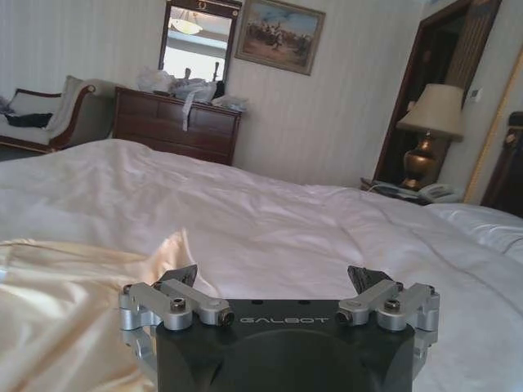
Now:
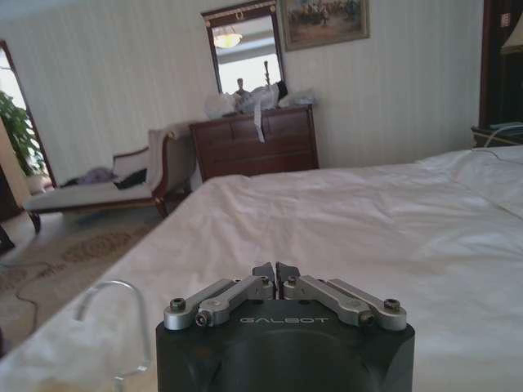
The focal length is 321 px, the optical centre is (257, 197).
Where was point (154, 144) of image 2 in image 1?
[70, 92]
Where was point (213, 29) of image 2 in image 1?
[173, 7]
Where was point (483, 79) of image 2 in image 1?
[384, 146]
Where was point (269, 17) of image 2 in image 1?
[229, 20]
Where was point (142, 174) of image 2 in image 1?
[44, 118]
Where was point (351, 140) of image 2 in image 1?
[268, 159]
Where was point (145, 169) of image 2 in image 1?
[49, 114]
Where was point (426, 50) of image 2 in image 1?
[351, 105]
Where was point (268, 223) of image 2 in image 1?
[147, 185]
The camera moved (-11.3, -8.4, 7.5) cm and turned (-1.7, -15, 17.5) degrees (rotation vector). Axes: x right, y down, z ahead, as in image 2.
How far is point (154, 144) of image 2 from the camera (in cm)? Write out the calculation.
Same point in image 1: (70, 92)
Lens distortion: small
With the camera's turn undone = (70, 92) rotated by (1.7, 15, -17.5) degrees = (147, 137)
Disparity in x = 147 − 154 = -7 px, too small to triangulate
Depth ≈ 299.4 cm
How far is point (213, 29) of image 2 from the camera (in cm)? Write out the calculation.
Same point in image 1: (173, 7)
Lens distortion: small
With the camera's turn undone = (173, 7) rotated by (1.7, 15, -17.5) degrees = (205, 25)
Disparity in x = 205 − 213 = -8 px, too small to triangulate
Depth ≈ 320.3 cm
